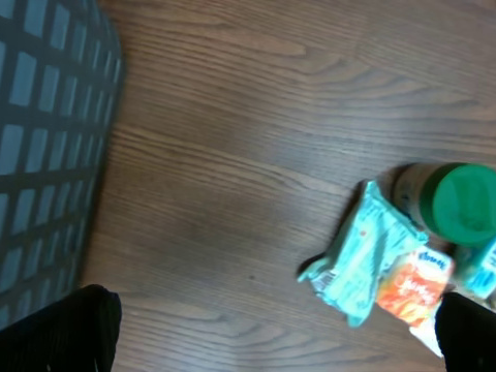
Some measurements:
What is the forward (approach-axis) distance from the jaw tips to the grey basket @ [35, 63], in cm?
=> 11.3
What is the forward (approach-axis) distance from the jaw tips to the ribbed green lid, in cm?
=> 16.2
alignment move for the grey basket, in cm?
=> left: 12.5; up: 5.4
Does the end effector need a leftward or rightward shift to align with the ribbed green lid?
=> right
